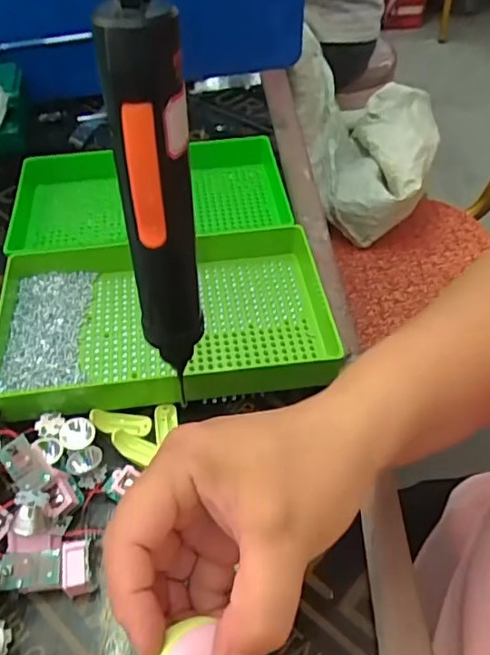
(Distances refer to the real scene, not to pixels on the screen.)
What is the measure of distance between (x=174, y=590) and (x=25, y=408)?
0.19m

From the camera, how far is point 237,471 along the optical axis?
22.0 centimetres

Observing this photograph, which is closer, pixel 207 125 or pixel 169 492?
pixel 169 492

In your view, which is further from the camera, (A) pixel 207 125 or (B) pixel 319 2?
(B) pixel 319 2

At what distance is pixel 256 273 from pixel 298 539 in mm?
298

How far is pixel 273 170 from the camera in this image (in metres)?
0.56

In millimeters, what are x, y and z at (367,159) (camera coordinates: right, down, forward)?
(203, -277, 944)

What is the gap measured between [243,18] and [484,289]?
22.44 inches

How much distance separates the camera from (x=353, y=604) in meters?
0.31

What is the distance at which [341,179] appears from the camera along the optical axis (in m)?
0.91

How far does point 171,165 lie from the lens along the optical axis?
0.788 feet

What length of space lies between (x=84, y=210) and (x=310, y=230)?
0.709ft

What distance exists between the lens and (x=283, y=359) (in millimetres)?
418

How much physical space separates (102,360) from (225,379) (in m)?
0.10

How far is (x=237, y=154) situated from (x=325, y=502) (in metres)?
0.43

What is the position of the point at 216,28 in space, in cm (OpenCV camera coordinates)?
(-3.8, -39.5, 75.7)

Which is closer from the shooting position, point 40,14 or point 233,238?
point 233,238

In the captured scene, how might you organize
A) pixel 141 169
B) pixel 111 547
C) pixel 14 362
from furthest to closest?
pixel 14 362 > pixel 141 169 > pixel 111 547

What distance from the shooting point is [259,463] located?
221 mm

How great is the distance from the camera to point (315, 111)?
88.3cm

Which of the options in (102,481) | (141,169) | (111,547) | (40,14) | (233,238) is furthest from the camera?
(40,14)

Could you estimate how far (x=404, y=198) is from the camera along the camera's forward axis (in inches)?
34.07

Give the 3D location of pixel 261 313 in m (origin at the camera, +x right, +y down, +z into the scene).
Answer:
(0.013, -0.010, 0.444)
